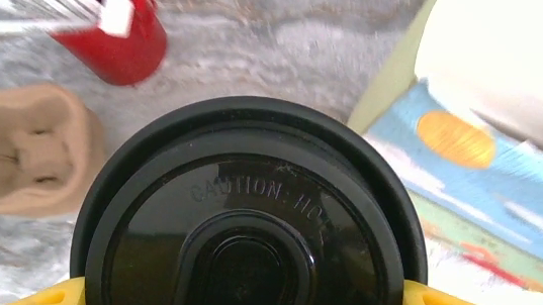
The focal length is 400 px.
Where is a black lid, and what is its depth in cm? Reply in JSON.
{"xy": [247, 228], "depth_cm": 8.5}
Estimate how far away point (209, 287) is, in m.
0.086
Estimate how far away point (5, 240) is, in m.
0.419
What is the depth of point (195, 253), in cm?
8.5
